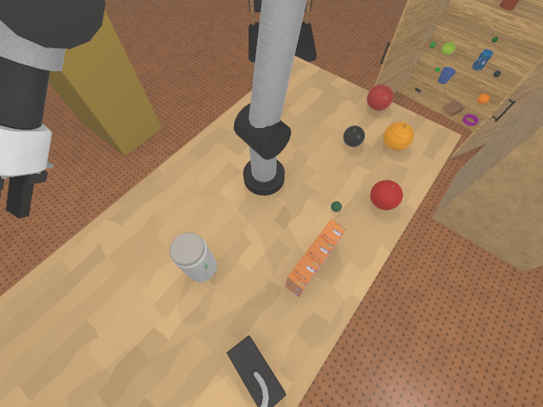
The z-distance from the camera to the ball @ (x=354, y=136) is 30 inches.
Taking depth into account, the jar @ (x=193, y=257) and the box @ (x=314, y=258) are 9 inches apart.
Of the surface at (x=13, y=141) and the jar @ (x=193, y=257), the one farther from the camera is the jar @ (x=193, y=257).
